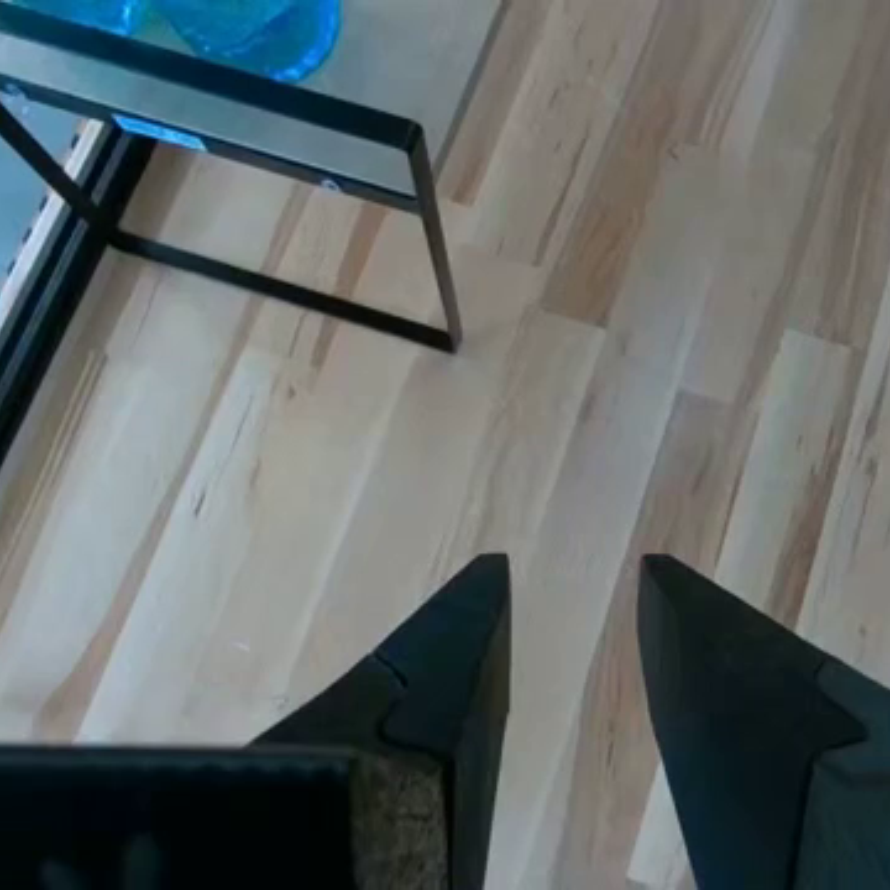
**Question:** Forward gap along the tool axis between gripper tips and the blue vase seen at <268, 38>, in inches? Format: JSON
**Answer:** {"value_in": 7.9}

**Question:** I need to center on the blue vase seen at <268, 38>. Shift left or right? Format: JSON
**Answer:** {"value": "left"}

